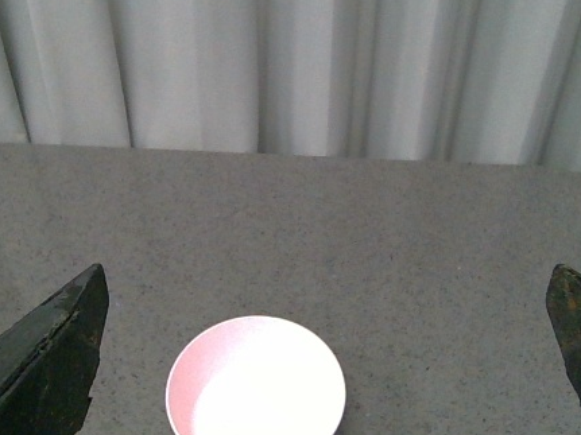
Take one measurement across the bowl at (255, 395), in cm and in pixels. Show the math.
Physical size ≈ 12.2 cm
Edge pixels: (166, 394), (345, 394)
Size in pixels = 345 - 166 = 179 px
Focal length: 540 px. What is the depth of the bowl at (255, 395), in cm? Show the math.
Distance from the camera = focal length * physical size / size in pixels = 540 * 12.2 / 179 = 36.8 cm
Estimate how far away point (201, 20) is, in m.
0.640
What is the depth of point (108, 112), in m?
0.709
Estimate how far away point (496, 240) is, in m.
0.573
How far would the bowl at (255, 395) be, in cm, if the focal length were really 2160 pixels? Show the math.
Distance from the camera = focal length * physical size / size in pixels = 2160 * 12.2 / 179 = 147.2 cm
